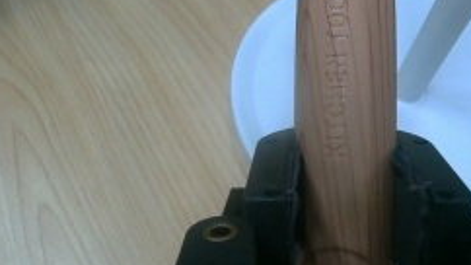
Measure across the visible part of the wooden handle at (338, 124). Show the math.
Physical span ≈ 2.3 cm
Edges: (296, 124), (396, 124)
Span in the image = 396 − 296 = 100 px
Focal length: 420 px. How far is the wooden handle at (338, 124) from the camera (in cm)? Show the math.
Depth = focal length × physical span / span in the image = 420 × 2.3 / 100 = 9.7 cm
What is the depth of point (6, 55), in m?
0.253
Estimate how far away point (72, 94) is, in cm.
24.4
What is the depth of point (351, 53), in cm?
9.3
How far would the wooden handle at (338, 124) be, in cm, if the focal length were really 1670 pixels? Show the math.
Depth = focal length × physical span / span in the image = 1670 × 2.3 / 100 = 38.4 cm
